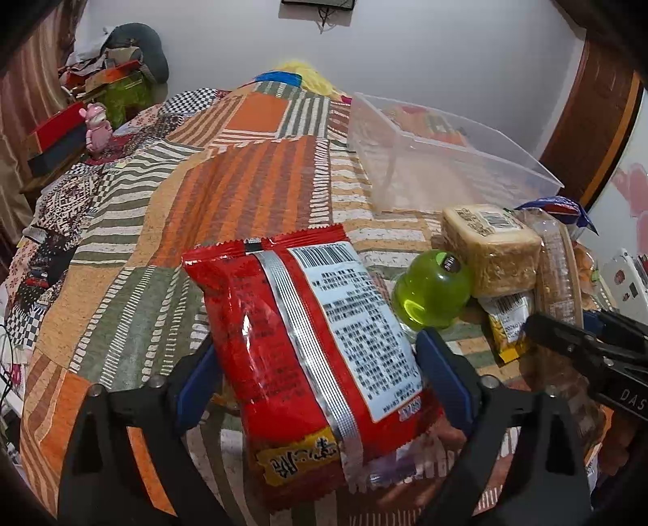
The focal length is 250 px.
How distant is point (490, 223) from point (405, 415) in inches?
5.15

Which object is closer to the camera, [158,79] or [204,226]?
[204,226]

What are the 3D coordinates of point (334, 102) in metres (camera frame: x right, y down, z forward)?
(0.025, -0.404, 0.538)

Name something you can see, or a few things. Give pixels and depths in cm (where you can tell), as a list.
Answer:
- wrapped cake block [490, 247]: 11.9 cm
- patchwork bedspread [202, 202]
- red snack packet [307, 340]: 8.8 cm
- pink toy [96, 125]
- green bottle [431, 291]: 13.0 cm

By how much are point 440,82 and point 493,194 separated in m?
1.601

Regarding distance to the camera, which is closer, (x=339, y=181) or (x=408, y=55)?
(x=339, y=181)

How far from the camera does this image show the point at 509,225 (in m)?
0.132

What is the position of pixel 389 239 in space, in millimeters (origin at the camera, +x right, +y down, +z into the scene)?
(51, -17, 192)

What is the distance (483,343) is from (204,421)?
0.560ft

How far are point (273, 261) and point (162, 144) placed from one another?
16.37 inches

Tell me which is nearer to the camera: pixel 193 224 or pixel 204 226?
pixel 204 226

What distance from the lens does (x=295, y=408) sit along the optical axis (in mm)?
75

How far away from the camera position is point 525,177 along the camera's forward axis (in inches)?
7.35

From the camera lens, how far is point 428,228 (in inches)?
7.98

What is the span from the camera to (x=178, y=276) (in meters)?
0.180

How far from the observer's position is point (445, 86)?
3.985 ft

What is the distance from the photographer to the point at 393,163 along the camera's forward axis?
0.175 m

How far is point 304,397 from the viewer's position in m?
0.077
